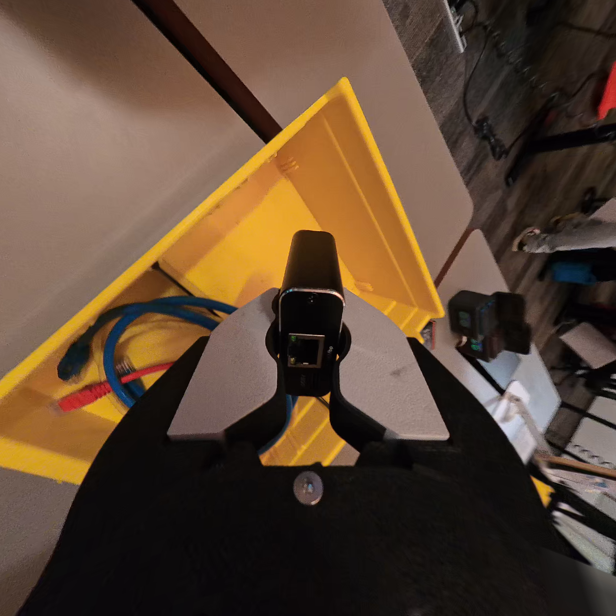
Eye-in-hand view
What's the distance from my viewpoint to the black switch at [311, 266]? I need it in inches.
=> About 4 inches from the camera.
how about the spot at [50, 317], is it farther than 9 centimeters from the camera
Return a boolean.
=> true
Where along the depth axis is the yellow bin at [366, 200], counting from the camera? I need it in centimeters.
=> The camera is 20 centimeters from the yellow bin at [366, 200].
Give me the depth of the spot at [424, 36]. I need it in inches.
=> About 43 inches from the camera.
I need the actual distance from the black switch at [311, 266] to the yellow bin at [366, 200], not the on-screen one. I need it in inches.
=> My estimate is 5 inches.
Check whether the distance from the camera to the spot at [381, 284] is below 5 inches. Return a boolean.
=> false
